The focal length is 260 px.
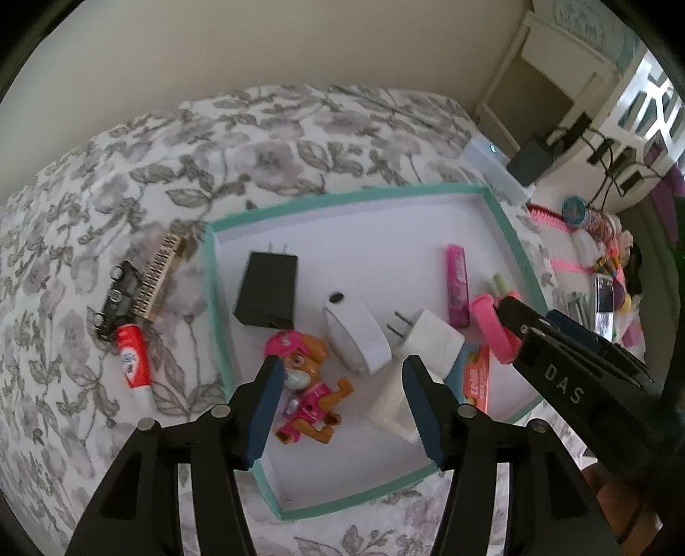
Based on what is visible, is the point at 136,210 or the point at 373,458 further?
the point at 136,210

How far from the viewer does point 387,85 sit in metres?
0.371

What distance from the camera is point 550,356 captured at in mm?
78

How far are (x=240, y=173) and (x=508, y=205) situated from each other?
334 millimetres

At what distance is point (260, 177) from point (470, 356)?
25.8cm

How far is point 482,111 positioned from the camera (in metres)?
0.405

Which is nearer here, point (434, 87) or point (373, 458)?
point (373, 458)

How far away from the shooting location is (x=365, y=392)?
18.8 cm

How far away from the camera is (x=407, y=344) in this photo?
17.8 centimetres

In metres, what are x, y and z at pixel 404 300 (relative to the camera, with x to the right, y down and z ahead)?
(0.053, 0.005, 0.218)

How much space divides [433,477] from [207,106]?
52.9 centimetres

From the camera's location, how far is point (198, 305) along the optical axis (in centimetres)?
19.6

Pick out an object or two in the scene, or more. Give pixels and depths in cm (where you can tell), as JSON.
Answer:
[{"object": "teal-rimmed tray", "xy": [343, 199], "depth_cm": 21.7}, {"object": "cream hair clip", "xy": [392, 406]}]

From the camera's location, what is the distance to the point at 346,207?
0.227m

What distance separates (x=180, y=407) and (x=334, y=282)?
16.5 cm

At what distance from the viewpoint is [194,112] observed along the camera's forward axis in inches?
10.80

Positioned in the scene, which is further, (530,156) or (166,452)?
(530,156)

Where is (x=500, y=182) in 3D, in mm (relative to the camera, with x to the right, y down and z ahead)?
(217, -153, 288)
